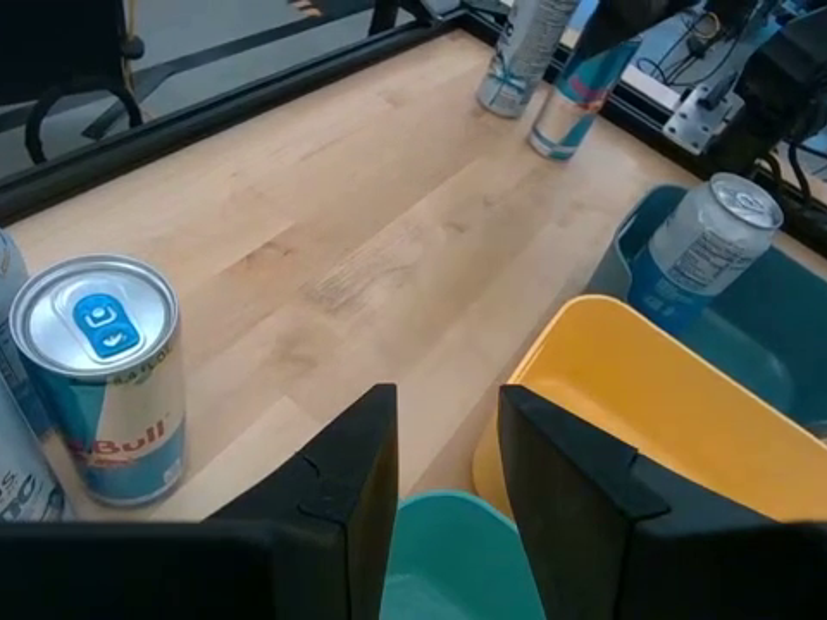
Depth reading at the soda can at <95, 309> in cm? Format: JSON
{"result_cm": 19.1}

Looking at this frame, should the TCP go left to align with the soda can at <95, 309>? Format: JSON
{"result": true}

